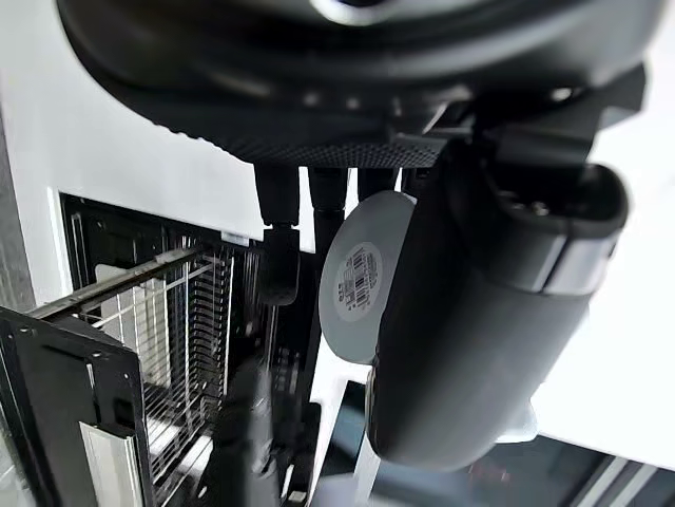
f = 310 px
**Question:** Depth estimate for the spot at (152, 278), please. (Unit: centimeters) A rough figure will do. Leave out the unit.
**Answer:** 55

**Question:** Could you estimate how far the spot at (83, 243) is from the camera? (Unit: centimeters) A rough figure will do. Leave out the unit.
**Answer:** 70

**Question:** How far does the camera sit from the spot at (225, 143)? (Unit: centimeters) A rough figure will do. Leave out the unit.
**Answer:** 6

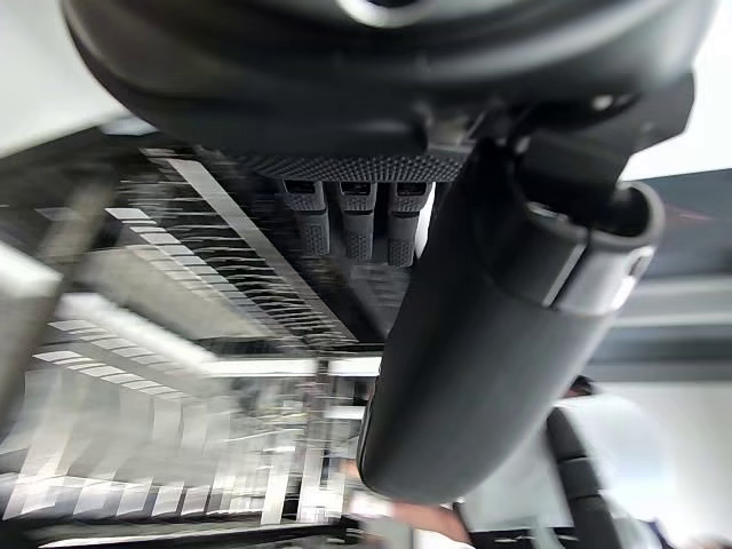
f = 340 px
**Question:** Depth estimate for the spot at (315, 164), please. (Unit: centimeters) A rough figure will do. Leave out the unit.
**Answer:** 7

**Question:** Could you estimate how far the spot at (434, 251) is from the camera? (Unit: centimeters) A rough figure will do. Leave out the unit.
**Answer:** 6

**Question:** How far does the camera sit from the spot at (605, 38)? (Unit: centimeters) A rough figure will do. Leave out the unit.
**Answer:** 4

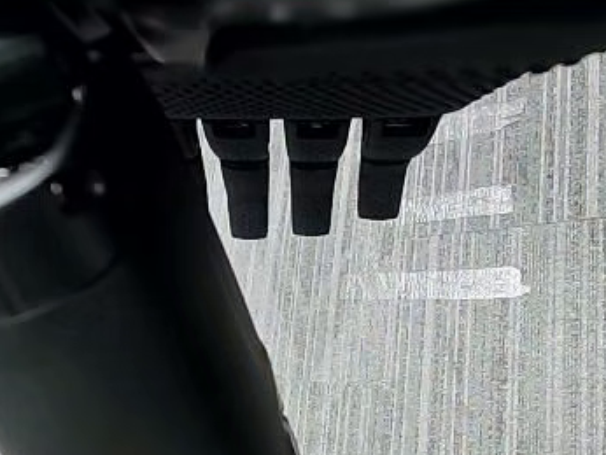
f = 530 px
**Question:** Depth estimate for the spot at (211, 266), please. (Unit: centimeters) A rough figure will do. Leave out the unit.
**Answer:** 6

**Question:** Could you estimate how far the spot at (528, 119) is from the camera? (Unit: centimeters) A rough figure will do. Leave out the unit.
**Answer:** 76

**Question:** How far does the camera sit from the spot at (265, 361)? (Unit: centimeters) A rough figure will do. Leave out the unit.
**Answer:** 8

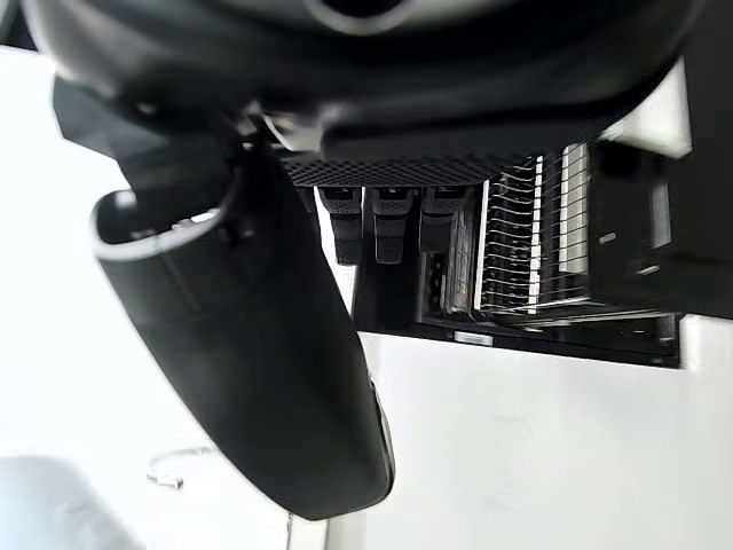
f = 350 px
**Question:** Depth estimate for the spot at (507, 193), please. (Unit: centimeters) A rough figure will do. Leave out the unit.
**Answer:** 62

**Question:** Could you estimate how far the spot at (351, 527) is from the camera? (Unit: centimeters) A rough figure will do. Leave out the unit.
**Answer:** 45

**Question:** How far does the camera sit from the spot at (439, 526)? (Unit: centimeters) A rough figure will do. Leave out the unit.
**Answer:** 48

